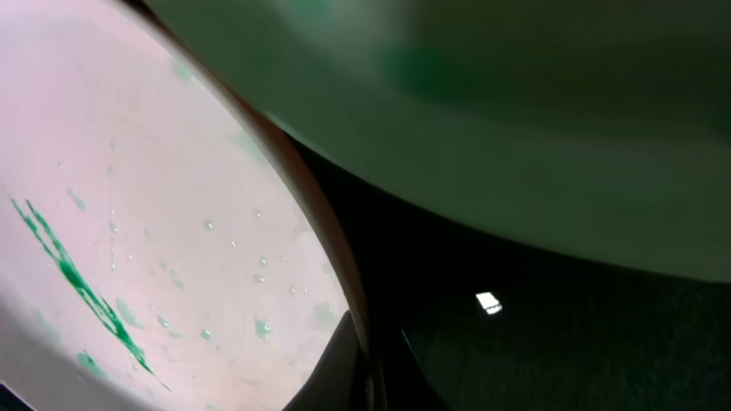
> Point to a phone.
There isn't a phone in this view.
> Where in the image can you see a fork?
I don't see a fork.
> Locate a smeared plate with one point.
(138, 228)
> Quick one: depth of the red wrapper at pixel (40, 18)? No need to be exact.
I can't find the red wrapper in this picture.
